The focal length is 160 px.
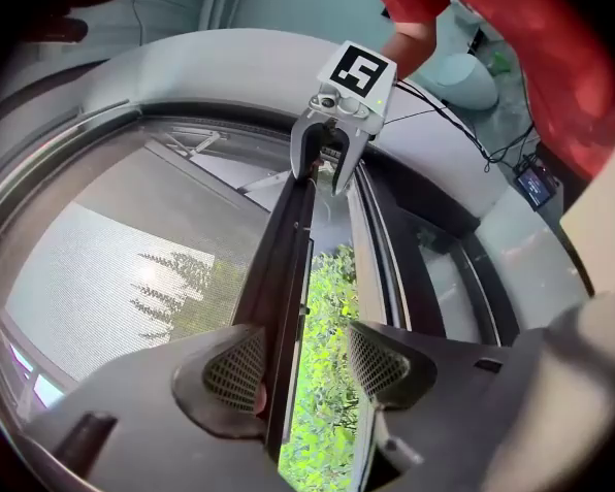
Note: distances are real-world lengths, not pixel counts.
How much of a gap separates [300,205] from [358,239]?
0.612ft

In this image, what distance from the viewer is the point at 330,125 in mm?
190

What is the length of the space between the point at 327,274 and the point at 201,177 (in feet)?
2.021

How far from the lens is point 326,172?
44.3cm

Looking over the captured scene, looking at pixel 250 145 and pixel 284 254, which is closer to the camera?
pixel 284 254

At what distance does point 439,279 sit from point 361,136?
2.633 ft

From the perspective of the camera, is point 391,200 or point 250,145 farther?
point 250,145

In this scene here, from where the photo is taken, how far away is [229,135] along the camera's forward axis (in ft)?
1.188

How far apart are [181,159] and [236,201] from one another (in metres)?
0.243

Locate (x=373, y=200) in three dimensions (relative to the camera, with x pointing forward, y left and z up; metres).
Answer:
(0.270, -0.121, 0.085)

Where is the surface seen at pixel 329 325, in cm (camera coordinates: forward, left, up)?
(52.3, -7.9, -28.7)

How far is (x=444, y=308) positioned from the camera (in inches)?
21.92

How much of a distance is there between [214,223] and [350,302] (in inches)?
19.73

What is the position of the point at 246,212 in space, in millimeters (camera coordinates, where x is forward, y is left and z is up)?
(543, 224, 120)

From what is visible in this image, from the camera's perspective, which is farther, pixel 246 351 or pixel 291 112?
pixel 291 112

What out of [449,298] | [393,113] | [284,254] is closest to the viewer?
[284,254]

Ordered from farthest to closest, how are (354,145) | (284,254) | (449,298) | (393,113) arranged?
(449,298) → (393,113) → (354,145) → (284,254)

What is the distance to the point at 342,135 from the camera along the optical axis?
0.616ft

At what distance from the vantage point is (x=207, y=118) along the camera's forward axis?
0.318 m

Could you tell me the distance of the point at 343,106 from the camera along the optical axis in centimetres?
16.0

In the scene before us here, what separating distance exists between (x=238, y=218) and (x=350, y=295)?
1.519 feet

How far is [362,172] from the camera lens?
34.8 cm

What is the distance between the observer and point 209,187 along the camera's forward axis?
0.469m
